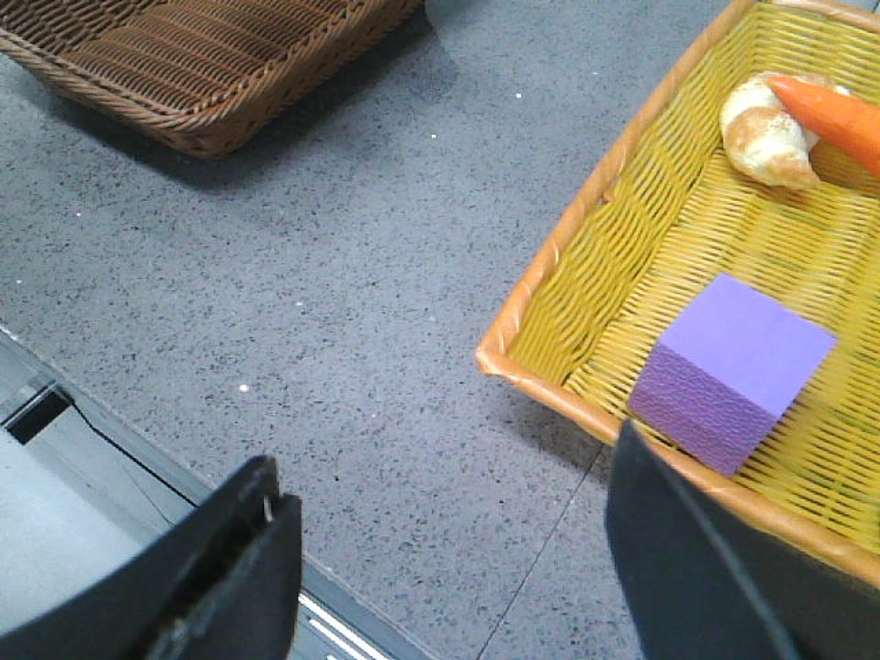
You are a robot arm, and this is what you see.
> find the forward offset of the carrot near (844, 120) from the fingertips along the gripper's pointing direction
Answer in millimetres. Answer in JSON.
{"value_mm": 335}
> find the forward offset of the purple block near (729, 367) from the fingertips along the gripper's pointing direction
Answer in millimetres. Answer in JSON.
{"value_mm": 176}
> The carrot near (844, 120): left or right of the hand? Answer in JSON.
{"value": "right"}
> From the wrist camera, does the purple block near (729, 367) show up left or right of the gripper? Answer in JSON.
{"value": "right"}
